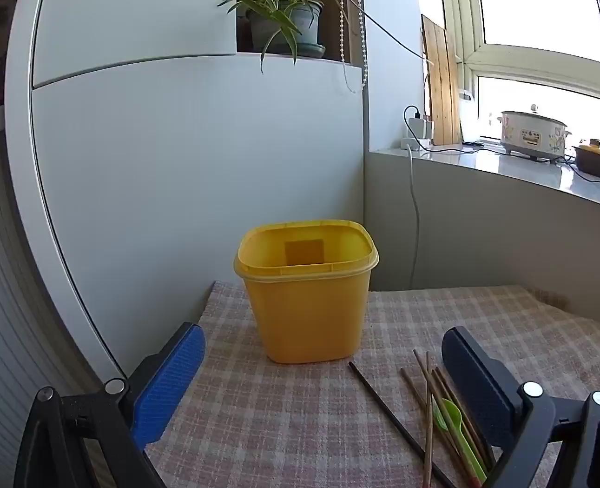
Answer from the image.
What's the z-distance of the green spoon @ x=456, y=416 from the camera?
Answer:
Estimated at 213 millimeters.
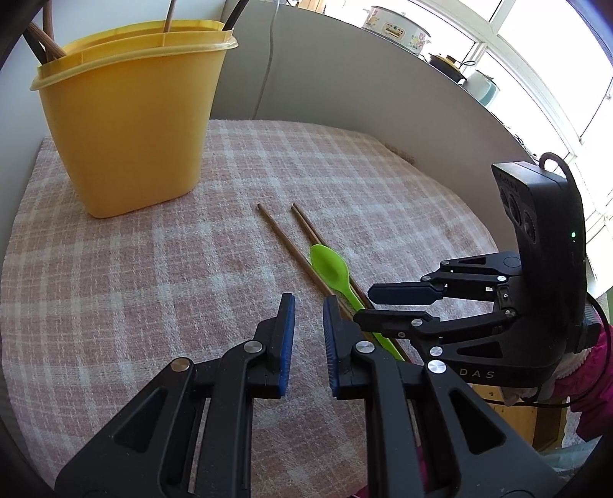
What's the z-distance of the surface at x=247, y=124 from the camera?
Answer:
Estimated at 283 millimeters.
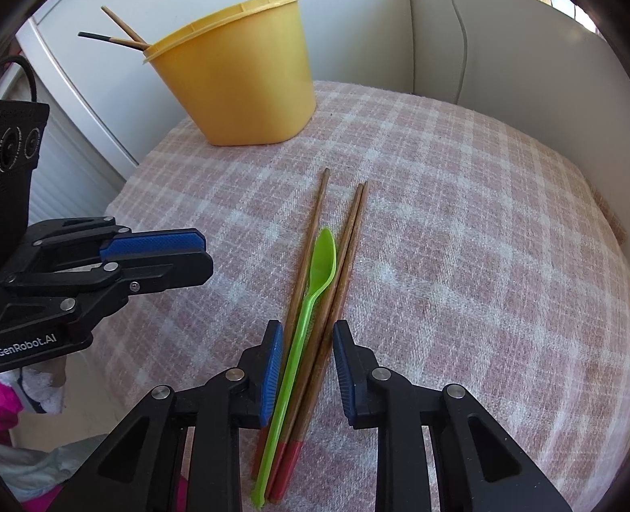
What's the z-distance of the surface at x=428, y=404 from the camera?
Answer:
Estimated at 65 millimeters.
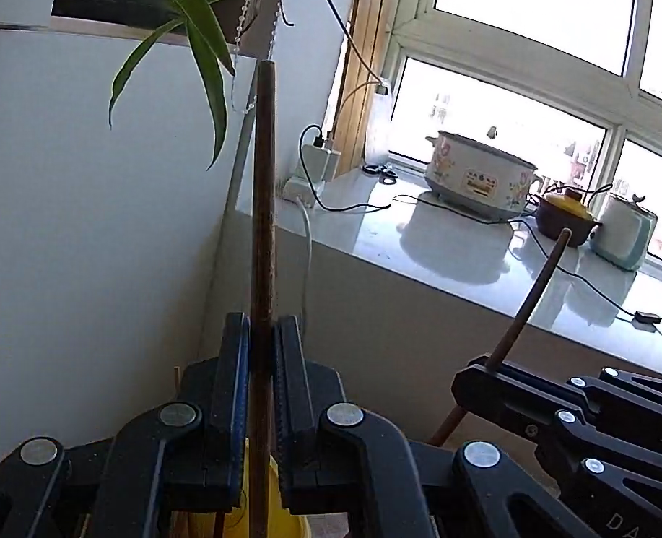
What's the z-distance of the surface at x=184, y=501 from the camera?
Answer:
Estimated at 69 millimeters.
